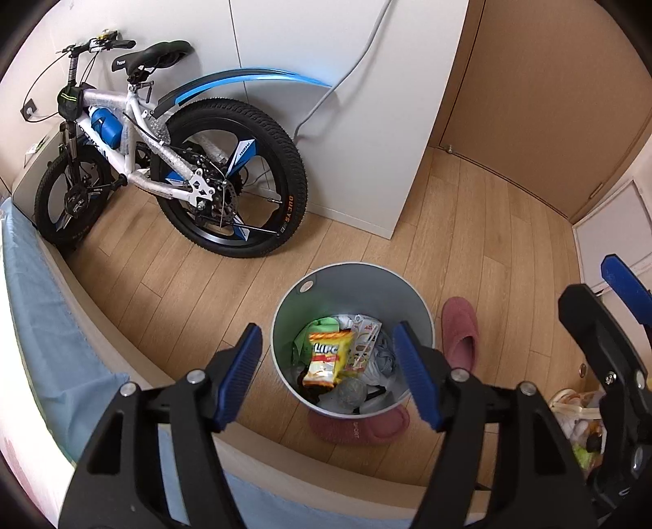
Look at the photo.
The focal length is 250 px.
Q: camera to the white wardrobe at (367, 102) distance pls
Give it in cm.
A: Approx. 37.1 centimetres
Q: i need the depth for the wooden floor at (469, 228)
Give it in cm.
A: Approx. 73.5 centimetres
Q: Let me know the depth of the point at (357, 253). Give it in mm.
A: Approx. 692 millimetres
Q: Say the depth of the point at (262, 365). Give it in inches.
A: Approx. 22.0 inches
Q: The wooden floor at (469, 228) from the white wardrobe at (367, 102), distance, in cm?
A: Approx. 56.7 centimetres
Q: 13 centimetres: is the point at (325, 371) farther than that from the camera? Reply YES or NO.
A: YES
